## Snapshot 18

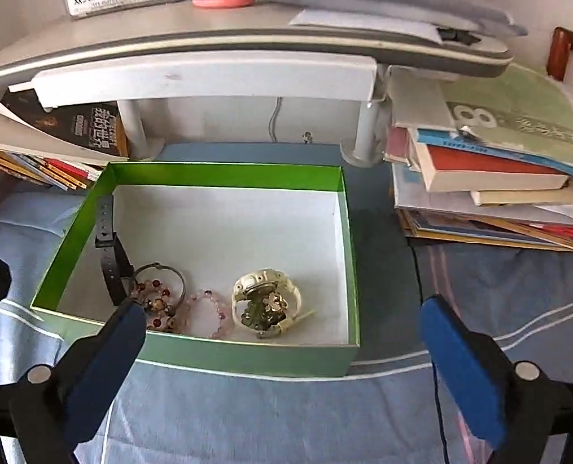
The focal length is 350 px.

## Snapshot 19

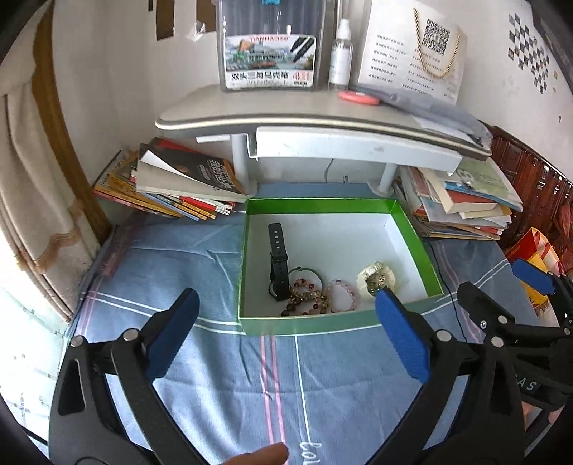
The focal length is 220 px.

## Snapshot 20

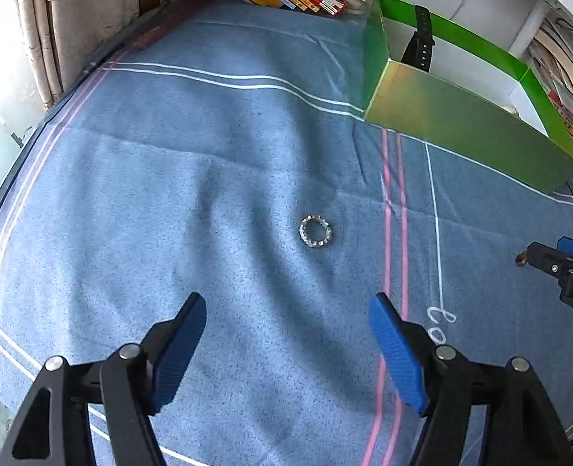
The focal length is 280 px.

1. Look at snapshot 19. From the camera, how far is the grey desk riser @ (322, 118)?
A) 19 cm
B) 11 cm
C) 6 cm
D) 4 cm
A
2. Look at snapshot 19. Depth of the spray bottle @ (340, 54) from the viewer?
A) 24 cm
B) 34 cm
A
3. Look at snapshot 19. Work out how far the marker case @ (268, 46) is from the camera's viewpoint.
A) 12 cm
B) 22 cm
B
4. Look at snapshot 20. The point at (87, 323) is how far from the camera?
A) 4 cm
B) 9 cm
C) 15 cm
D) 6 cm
C
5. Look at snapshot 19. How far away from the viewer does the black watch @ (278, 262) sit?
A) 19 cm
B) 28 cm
B
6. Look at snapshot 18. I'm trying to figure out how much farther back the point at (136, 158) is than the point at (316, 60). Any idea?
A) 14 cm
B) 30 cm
B
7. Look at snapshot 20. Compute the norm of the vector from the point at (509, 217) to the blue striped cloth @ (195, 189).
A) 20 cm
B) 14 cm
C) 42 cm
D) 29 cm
D
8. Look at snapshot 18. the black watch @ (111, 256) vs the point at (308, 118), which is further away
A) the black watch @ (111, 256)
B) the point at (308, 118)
B
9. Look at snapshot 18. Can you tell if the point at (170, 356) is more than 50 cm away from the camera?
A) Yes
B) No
B
